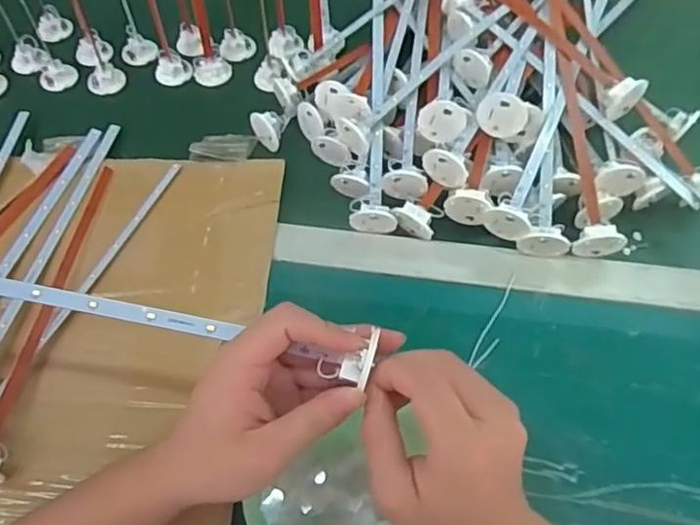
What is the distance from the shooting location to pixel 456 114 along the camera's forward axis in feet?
1.727

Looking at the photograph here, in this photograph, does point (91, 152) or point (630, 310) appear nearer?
point (630, 310)

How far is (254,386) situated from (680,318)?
1.141ft

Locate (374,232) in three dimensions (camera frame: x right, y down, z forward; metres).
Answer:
(0.020, -0.024, 0.535)

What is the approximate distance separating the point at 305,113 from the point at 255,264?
0.170 meters

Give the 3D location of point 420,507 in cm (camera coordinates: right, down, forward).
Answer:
(3.4, 12.1, 30.0)

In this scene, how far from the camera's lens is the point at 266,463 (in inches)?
12.09

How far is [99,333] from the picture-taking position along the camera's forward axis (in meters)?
0.500

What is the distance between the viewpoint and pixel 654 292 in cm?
50.1

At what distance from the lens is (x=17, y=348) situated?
1.558ft

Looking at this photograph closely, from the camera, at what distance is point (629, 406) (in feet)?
1.473

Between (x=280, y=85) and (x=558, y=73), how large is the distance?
256 millimetres

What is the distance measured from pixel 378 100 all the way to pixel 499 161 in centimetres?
12.2

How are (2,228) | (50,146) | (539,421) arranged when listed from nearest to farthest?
(539,421) → (2,228) → (50,146)

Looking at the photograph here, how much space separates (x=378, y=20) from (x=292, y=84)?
10.5cm

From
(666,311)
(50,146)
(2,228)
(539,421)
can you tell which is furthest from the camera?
(50,146)

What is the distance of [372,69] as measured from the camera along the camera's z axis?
1.947 feet

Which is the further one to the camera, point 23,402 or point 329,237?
point 329,237

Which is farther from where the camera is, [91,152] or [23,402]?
[91,152]

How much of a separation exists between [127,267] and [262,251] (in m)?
0.116

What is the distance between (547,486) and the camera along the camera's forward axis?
1.366ft

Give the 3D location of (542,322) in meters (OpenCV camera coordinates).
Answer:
(0.147, 0.047, 0.487)

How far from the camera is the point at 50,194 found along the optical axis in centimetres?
56.5
